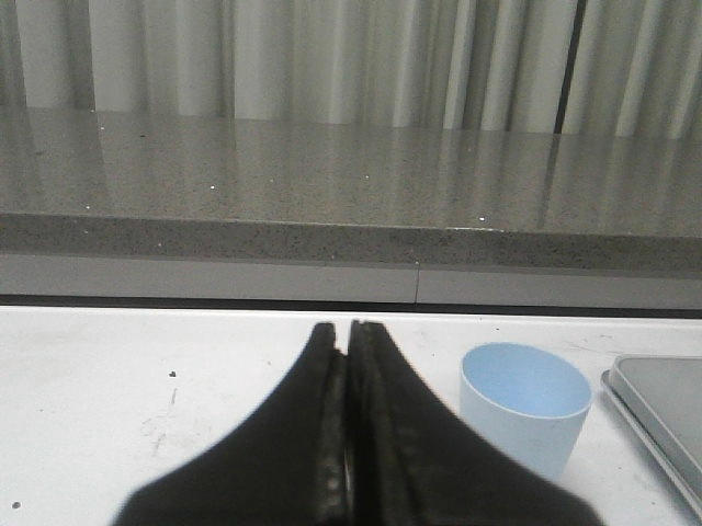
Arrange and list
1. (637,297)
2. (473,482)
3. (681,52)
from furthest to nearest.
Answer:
(681,52)
(637,297)
(473,482)

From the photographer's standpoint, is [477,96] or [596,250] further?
[477,96]

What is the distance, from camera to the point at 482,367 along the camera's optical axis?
35.6cm

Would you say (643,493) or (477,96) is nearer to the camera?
(643,493)

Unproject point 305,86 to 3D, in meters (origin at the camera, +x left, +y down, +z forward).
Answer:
(0.098, -0.322, 1.137)

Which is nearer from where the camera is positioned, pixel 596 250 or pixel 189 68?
pixel 596 250

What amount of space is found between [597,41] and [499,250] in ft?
2.589

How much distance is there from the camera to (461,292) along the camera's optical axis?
565 mm

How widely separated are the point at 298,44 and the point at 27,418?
0.901 metres

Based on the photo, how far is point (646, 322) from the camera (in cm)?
56.8

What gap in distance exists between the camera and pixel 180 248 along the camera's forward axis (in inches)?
20.75

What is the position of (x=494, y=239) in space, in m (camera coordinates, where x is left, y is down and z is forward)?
(-0.141, 0.001, 0.534)

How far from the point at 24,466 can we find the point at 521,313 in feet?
1.497

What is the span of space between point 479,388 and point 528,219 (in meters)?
0.262

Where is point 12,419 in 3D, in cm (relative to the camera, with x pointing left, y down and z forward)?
(24.0, 12.8, 38.4)

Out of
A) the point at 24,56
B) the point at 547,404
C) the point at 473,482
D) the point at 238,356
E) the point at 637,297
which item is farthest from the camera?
the point at 24,56

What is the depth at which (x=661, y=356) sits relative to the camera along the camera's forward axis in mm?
432

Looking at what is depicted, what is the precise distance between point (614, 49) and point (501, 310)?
822 mm

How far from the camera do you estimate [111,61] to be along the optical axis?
3.472 ft

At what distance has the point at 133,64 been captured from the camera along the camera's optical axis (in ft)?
3.523

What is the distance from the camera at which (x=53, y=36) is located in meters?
1.038

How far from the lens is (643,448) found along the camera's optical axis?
1.272 feet

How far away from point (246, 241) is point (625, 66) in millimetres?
977
